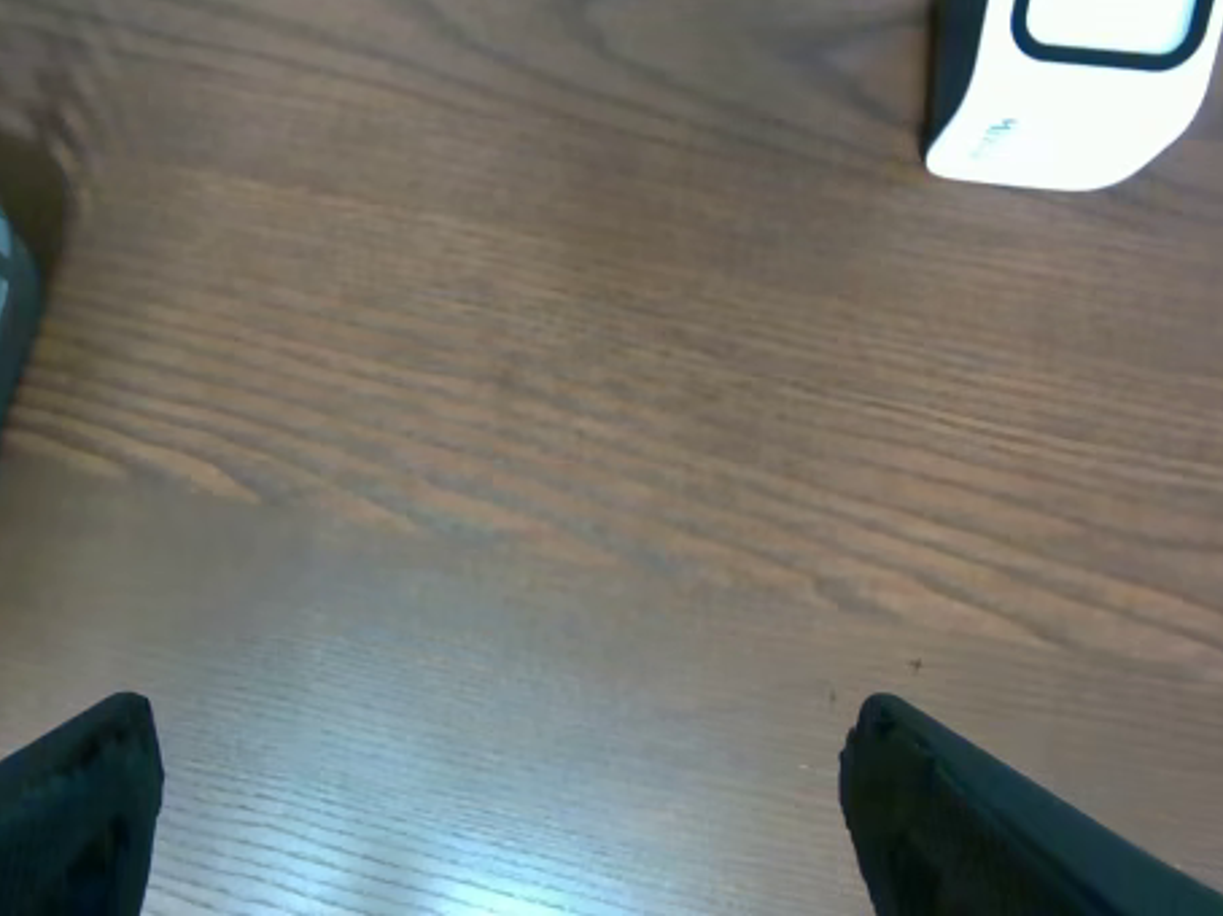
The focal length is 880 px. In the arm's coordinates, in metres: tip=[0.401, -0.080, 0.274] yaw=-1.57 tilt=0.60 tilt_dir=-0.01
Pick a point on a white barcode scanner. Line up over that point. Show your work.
White barcode scanner: at (1081, 25)
Going straight down, the gripper lands at: (492, 601)
Gap right in the image: about 0.221 m
Gap up in the image: about 0.221 m
Image right, in the arm's axes = (cos(yaw), sin(yaw)) = (cos(-1.57), sin(-1.57)) = (0.001, -1.000)
Image up, in the arm's axes = (-sin(yaw), cos(yaw)) = (1.000, 0.001)
Move = gap right * image right + gap up * image up = 0.221 * (0.001, -1.000) + 0.221 * (1.000, 0.001) = (0.221, -0.221) m
New position = tip + move = (0.401, -0.080) + (0.221, -0.221) = (0.622, -0.301) m
Length of the move = sqrt(0.221^2 + (-0.221)^2) = 0.313 m
Lined up before moving (within 0.02 m)? 0.313 >= 0.02, so no
